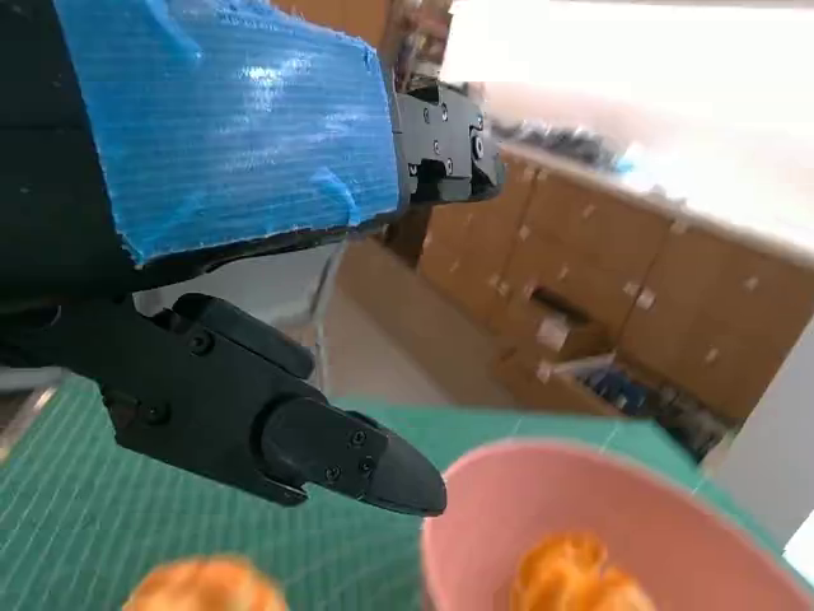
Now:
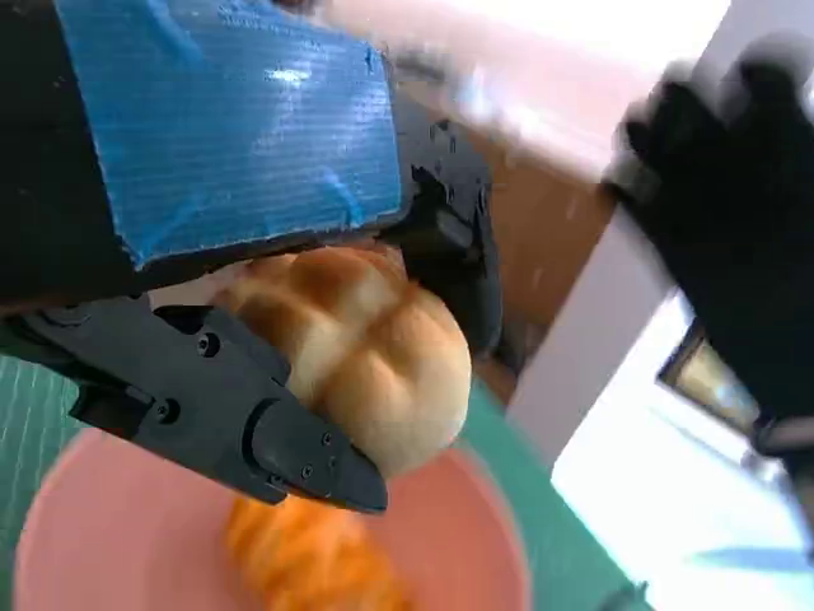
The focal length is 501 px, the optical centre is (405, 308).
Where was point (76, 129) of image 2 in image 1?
on the gripper
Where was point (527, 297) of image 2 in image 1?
[695, 372]
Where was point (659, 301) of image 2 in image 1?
out of view
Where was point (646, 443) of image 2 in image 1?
out of view
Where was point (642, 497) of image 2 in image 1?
out of view
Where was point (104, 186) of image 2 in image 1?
on the gripper
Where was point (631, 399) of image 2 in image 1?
out of view
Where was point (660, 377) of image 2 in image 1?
out of view
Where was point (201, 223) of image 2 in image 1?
on the gripper
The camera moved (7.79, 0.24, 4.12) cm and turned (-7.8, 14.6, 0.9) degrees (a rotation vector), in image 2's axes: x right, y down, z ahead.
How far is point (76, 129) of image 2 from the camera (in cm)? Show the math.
Match in image 1: it moves with the camera, so can't triangulate
Estimated depth ≈ 5.1 cm
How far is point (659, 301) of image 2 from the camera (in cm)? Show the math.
Match in image 1: out of view, so can't triangulate
Estimated depth ≈ 88.4 cm
